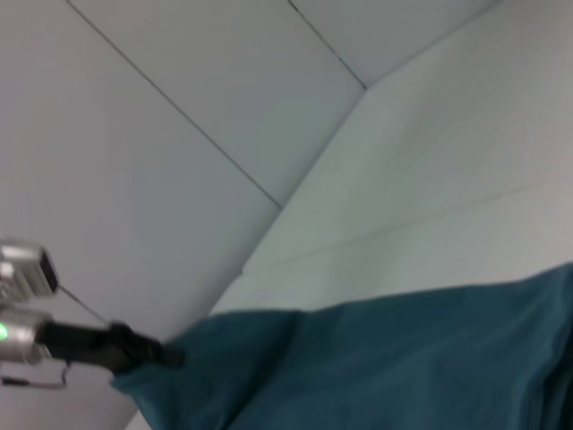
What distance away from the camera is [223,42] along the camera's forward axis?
3.767 ft

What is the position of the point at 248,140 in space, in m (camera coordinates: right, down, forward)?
(-0.092, -0.163, 1.141)

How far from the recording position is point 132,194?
1001mm

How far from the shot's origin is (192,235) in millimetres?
1046

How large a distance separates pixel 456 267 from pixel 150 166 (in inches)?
26.81

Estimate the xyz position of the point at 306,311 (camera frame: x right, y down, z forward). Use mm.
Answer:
(18, 116, 672)

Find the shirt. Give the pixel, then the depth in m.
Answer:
[376,359], 0.451 m

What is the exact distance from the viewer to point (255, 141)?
45.24 inches

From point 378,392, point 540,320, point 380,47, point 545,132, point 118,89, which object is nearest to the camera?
point 540,320

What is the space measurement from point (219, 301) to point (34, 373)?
0.320 meters

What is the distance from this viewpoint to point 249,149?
1138 millimetres

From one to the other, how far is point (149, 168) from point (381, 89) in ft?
1.802

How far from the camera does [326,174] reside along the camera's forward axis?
1068mm

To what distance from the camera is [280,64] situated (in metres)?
1.212

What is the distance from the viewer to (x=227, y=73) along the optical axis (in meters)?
1.141

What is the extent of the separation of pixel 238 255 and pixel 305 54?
0.502 m

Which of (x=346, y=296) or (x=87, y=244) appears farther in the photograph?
(x=87, y=244)

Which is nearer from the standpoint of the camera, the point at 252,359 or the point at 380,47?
the point at 252,359
